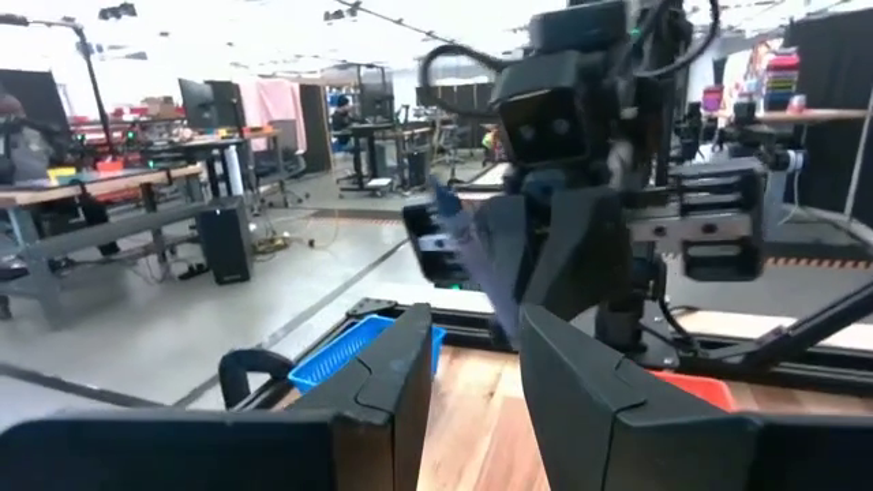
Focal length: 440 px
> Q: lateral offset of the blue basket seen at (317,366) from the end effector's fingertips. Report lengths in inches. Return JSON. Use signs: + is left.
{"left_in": 5.7}
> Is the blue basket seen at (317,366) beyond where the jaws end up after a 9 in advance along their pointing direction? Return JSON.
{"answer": true}
